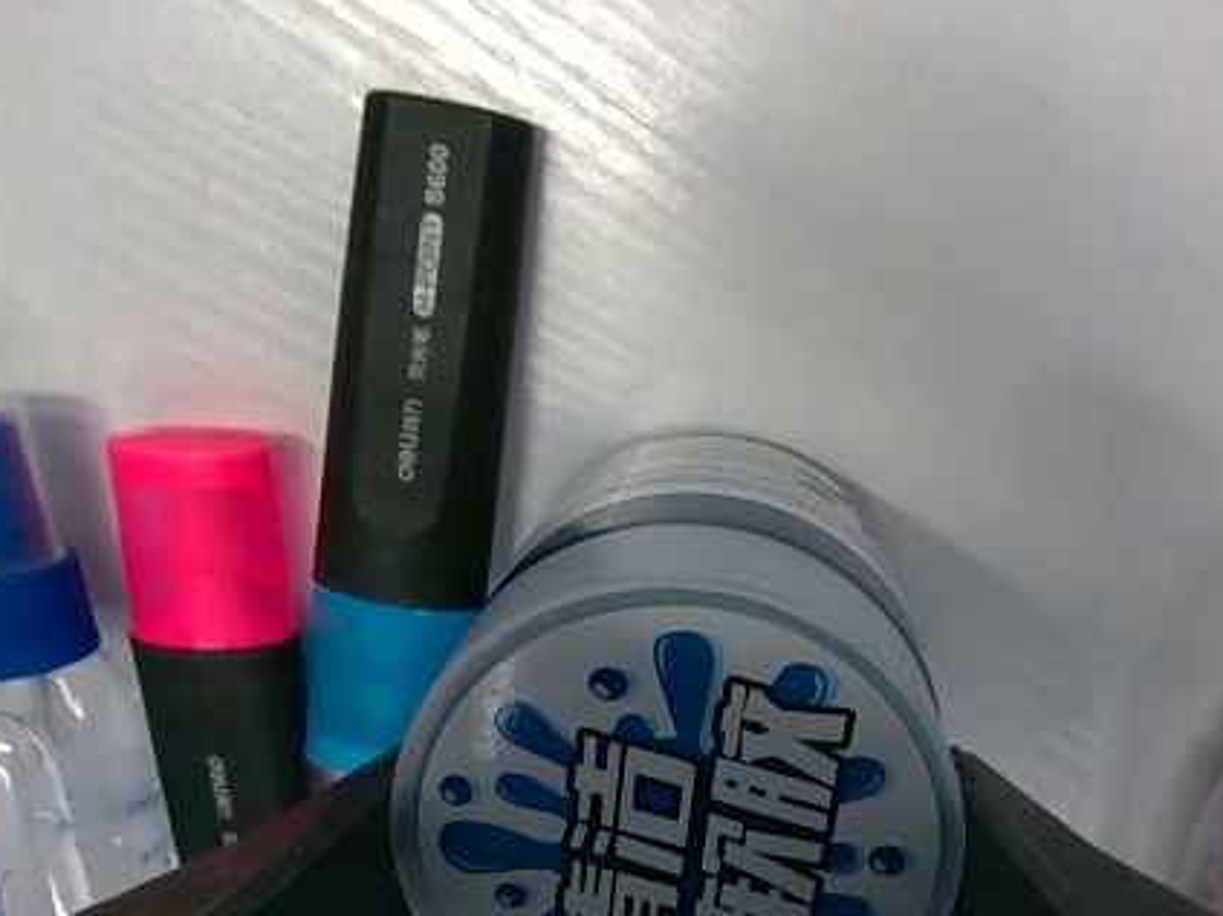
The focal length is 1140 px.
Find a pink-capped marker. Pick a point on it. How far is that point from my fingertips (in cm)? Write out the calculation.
Where the fingertips would meet: pixel (680, 776), depth: about 14.9 cm
Pink-capped marker: pixel (215, 596), depth: about 17.4 cm
Forward = object depth - fingertip depth = 17.4 - 14.9 = 2.5 cm
Right of the fingertips: about -7.3 cm
Down from the fingertips: about -2.4 cm
Total distance = sqrt(forward^2 + right^2 + down^2) = sqrt(2.5^2 + (-7.3)^2 + (-2.4)^2) = 8.1 cm
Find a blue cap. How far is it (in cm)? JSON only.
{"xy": [1, 593], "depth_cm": 16.7}
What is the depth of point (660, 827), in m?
0.126
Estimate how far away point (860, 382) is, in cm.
17.5
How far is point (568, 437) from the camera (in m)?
0.179
